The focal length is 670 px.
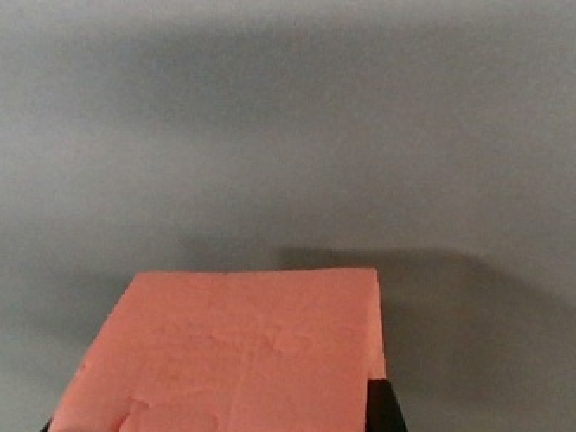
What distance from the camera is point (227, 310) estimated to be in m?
0.16

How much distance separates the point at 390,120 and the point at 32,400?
0.16 meters

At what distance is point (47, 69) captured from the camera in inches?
7.92

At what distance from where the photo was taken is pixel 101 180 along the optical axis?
208 mm

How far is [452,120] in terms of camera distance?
0.18m

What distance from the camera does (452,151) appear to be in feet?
0.59

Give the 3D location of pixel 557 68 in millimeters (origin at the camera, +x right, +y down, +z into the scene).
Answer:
(67, -37, 166)

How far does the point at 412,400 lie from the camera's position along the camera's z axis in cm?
20.9

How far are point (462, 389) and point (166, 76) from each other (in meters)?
0.13

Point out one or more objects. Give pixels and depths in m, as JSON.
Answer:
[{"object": "orange block", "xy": [230, 413], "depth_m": 0.133}]

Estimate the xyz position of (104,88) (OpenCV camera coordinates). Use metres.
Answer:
(-0.055, -0.038, 0.198)

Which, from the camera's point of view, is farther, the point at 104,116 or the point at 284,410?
the point at 104,116

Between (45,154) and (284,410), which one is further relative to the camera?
(45,154)

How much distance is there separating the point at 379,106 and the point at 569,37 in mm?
50

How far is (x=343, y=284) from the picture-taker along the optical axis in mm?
168

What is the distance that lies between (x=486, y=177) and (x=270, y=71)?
0.07m

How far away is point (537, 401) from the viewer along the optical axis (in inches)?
7.87

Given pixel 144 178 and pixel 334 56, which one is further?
pixel 144 178
